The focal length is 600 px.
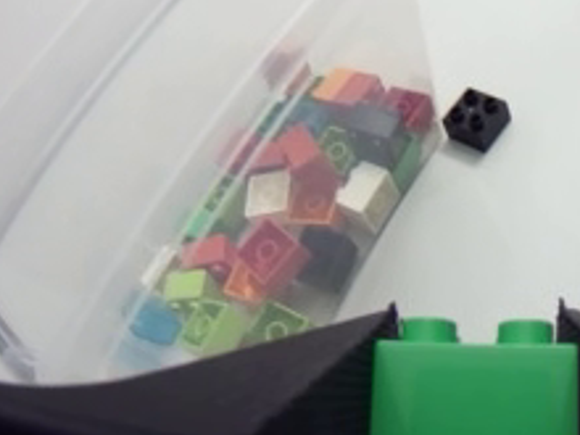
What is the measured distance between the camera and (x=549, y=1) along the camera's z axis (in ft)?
1.333

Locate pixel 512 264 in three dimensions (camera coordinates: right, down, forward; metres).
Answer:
(0.124, 0.028, 0.318)

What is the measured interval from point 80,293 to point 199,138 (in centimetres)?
20.9

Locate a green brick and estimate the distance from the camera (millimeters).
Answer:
[475, 394], 82 millimeters

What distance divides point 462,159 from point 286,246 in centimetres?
14.6

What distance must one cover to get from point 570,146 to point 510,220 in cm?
6.3

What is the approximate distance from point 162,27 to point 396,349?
0.334 meters

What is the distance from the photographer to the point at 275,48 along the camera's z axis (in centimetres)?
22.2

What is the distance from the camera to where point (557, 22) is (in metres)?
0.392

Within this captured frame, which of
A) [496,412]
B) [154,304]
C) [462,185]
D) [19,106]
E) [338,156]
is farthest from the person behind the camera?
[462,185]

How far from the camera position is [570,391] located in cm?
7.9

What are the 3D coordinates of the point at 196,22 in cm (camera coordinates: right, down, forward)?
(-6.9, -12.8, 39.0)

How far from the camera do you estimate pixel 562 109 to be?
35.2 cm

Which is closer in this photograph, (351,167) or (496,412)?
(496,412)

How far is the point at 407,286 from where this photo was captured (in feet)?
1.131

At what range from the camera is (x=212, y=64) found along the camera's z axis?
0.409 m

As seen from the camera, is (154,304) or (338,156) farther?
(338,156)

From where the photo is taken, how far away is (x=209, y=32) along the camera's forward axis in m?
0.399
